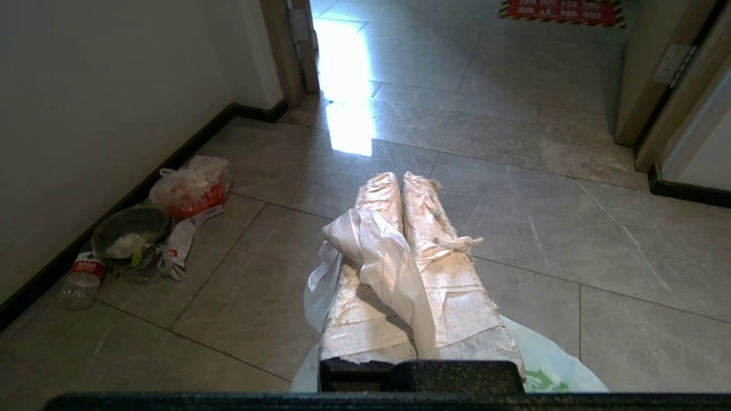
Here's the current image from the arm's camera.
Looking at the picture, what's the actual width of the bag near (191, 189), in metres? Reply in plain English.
The width of the bag near (191, 189) is 0.138 meters.
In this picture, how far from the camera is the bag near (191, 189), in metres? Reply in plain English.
The bag near (191, 189) has a depth from the camera of 0.986 meters.
